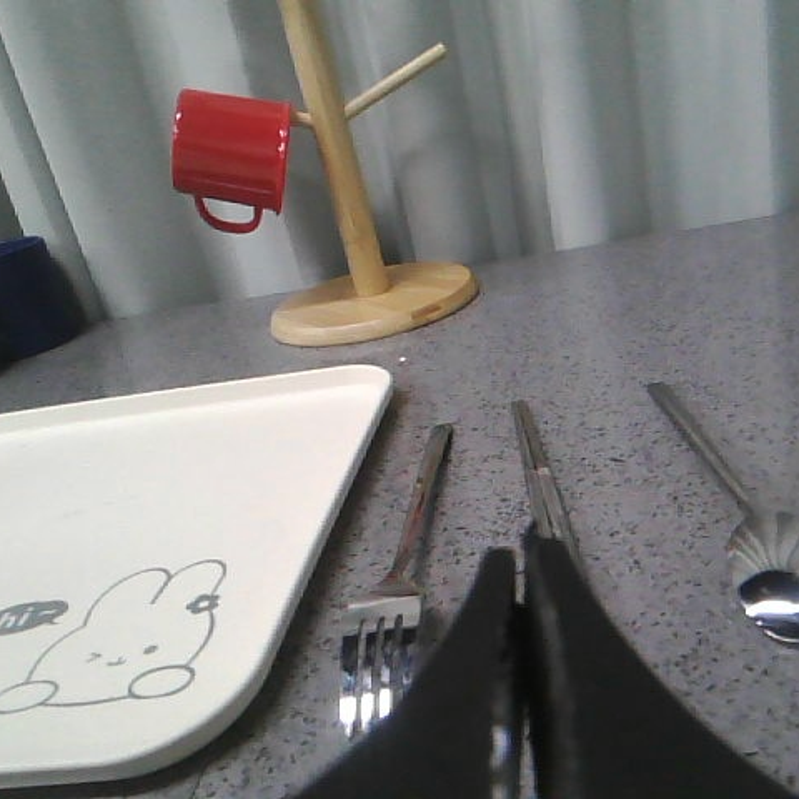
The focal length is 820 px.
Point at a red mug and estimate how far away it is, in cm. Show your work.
Position in the image: (228, 140)
Edges: (172, 155), (286, 171)
Span in pixels = √((286 − 172)² + (171 − 155)²) = 115 px
Physical span ≈ 6.7 cm
Depth = focal length × physical span ÷ span in pixels = 820 × 6.7 ÷ 115 = 47.8 cm
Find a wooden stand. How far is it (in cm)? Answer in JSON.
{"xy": [380, 300], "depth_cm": 57.0}
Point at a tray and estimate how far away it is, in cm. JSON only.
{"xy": [158, 523], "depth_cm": 35.1}
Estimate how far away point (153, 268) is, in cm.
69.9
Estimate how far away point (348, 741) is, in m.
0.223
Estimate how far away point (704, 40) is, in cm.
60.0
